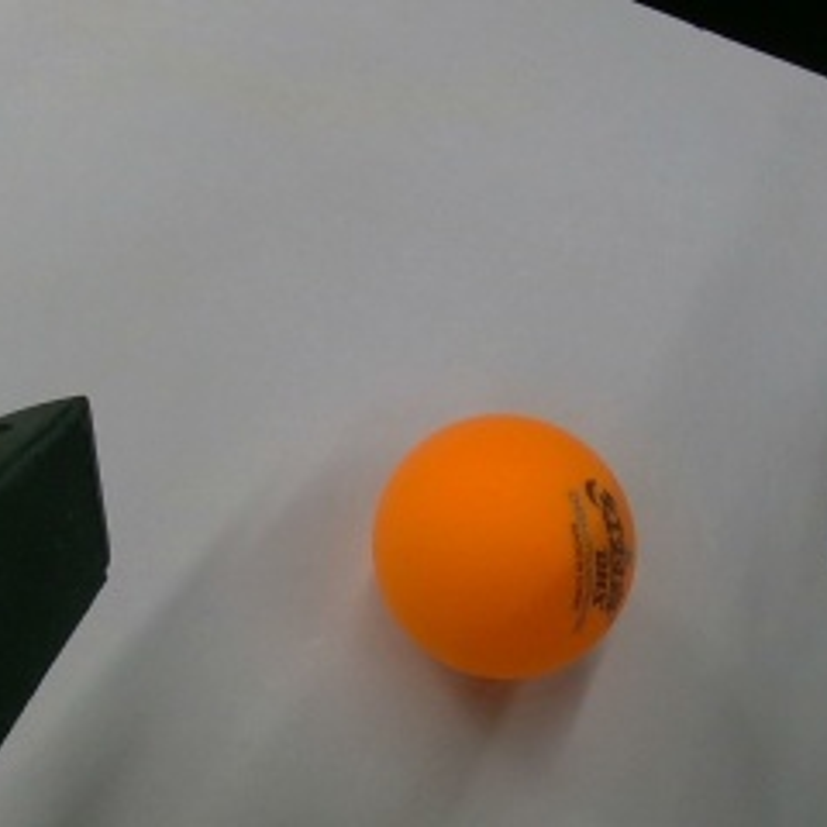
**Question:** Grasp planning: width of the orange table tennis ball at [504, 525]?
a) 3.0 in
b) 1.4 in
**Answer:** b

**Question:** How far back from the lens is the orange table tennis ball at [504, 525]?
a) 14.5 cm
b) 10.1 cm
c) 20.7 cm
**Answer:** b

